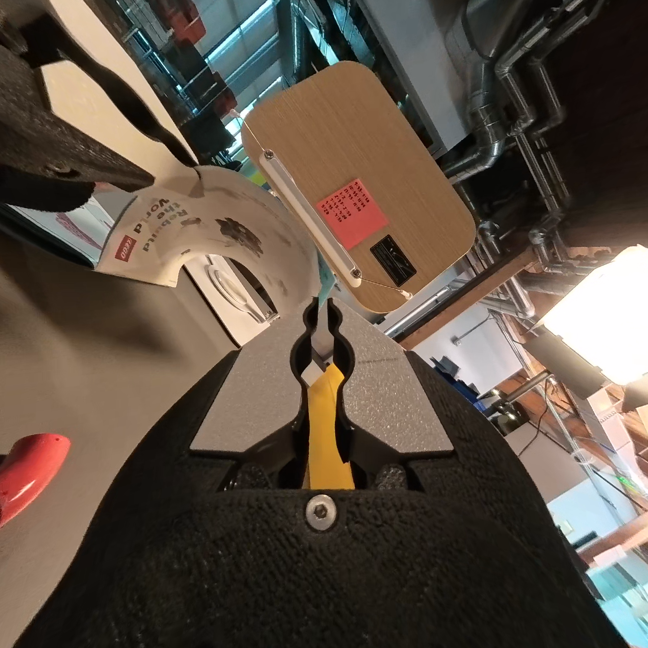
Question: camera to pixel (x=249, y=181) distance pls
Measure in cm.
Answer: Estimated at 15.9 cm.

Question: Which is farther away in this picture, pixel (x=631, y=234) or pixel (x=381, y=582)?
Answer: The farther one is pixel (x=631, y=234).

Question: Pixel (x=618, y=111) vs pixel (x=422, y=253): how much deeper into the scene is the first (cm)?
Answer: It's 150.4 cm farther away.

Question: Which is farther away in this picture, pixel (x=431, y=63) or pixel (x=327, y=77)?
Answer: It's pixel (x=431, y=63).

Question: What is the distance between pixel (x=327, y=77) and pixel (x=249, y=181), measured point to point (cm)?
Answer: It comes to 36.3 cm.

